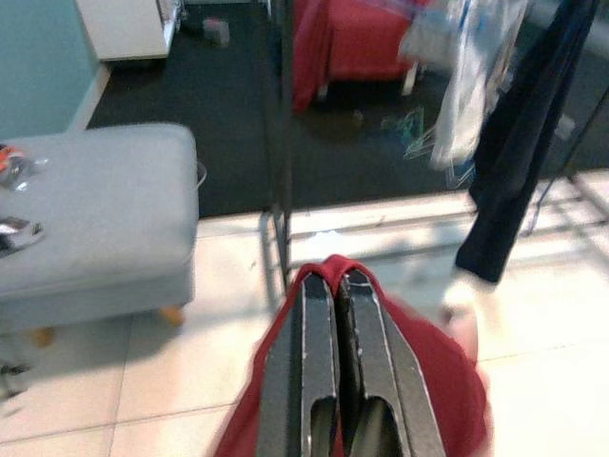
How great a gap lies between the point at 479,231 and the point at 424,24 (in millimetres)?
462

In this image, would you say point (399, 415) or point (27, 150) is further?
point (27, 150)

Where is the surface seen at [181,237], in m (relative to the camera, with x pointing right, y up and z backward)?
(-0.258, -0.022, -0.787)

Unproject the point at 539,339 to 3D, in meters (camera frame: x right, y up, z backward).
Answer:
(0.601, -0.291, -0.984)

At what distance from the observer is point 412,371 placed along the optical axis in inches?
2.78

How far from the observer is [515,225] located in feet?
2.680

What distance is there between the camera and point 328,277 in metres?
0.095

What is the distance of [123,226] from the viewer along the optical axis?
2.622 feet

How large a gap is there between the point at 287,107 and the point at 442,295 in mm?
681

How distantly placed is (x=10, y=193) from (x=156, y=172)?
31.6 cm

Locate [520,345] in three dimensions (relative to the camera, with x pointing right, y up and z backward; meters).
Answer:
(0.549, -0.303, -0.974)

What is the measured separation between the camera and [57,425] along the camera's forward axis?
0.852m

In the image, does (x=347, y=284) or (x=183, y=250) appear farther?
(x=183, y=250)

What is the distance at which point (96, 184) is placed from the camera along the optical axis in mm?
895

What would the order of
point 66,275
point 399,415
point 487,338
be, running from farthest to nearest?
point 487,338
point 66,275
point 399,415

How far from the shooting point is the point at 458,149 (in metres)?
0.678

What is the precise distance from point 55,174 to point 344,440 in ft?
3.450

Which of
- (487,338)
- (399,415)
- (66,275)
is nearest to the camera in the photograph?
(399,415)

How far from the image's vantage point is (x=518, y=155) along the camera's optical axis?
0.706 metres

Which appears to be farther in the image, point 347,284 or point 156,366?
point 156,366

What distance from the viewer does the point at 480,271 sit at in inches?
36.92

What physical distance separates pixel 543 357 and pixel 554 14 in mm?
776

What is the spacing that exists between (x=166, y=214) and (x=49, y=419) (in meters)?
0.538
